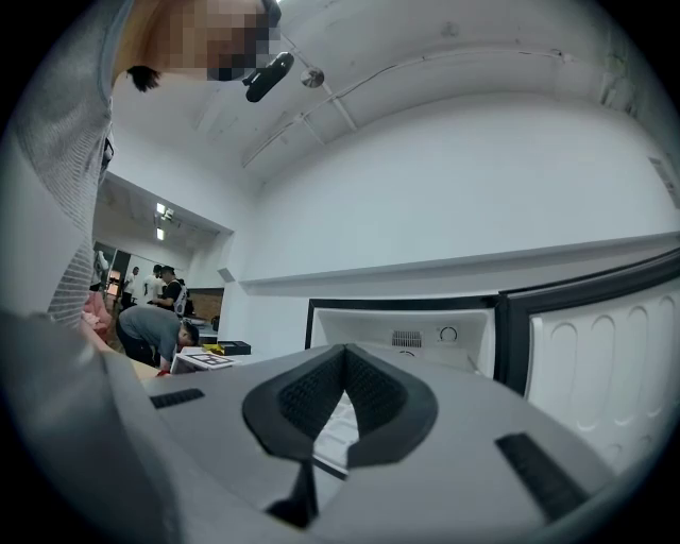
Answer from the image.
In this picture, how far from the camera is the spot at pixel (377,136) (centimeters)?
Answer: 125 centimeters.
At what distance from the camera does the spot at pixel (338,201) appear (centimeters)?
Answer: 126 centimeters.
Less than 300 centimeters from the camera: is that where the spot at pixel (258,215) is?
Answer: Yes.
